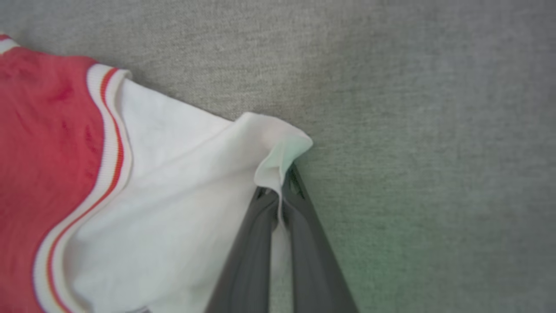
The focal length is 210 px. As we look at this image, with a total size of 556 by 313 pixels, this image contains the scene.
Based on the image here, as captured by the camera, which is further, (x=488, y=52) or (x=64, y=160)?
(x=64, y=160)

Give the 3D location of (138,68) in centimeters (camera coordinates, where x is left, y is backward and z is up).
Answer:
(6.7, -10.0, 4.1)

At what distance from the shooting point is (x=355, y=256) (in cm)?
9.4

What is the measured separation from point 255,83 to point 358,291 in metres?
0.106

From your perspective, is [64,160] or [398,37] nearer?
[398,37]

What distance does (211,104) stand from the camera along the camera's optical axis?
96mm

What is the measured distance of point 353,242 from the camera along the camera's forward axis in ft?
0.307

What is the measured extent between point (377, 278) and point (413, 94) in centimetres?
8.1

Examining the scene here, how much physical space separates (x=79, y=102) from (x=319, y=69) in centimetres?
11.3

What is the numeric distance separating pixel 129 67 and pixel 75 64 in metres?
0.022

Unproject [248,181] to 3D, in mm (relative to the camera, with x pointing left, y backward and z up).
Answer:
(13, -95, -12)

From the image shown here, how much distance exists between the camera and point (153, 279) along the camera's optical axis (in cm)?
10.5

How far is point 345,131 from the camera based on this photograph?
0.088 meters

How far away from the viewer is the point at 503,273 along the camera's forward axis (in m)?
0.086

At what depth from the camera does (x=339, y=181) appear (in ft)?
0.298

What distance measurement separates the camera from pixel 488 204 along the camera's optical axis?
0.273ft

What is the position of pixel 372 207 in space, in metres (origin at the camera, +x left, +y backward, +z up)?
(-0.041, -0.090, -0.023)

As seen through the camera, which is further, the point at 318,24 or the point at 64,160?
the point at 64,160

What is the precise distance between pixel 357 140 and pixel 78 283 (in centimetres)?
16.6

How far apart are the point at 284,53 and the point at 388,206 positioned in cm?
7.8

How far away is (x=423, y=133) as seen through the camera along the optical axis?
0.274 feet
